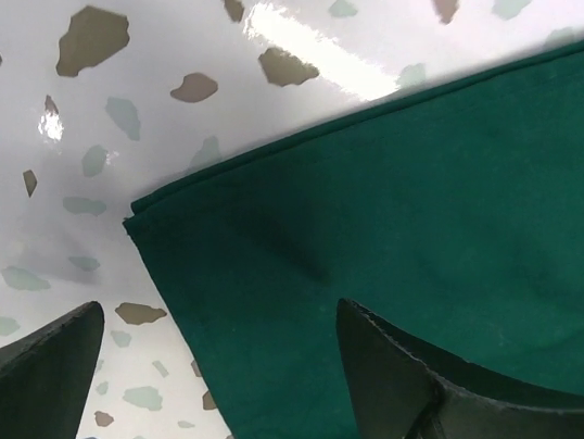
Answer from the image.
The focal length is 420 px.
[INFO] the green cloth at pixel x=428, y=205 lateral side relative to the gripper: right
[INFO] TCP approach distance the green cloth (centimetres): 3.3
